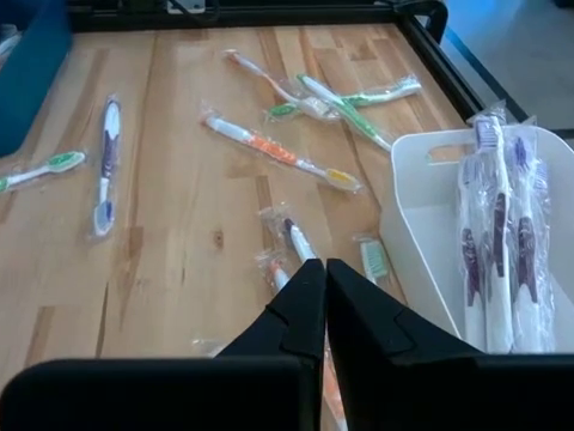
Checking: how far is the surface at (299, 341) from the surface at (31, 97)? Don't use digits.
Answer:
Forty-five centimetres.
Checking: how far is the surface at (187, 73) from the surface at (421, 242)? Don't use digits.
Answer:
Thirty-four centimetres.
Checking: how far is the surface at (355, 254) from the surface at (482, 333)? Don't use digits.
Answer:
Eleven centimetres.
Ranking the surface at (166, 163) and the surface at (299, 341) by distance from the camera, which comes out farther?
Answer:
The surface at (166, 163).
